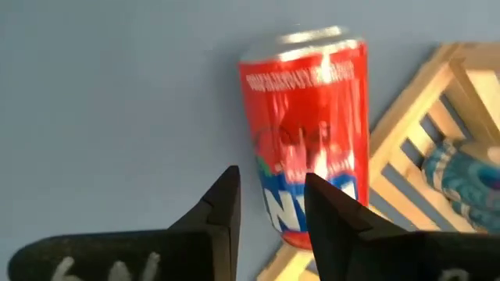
1. If I want the jaws centered on the can at (308, 148) vertically in the wrist view, how far up or down do I go (cm)? Number only. Use signs: + is down.
-0.9
2. Compute the distance along the gripper's forward axis from the finger tips to the can at (308, 148). Give it in cm. Number only.
2.0
3. I need to center on the can at (308, 148). Shift left or right?
right
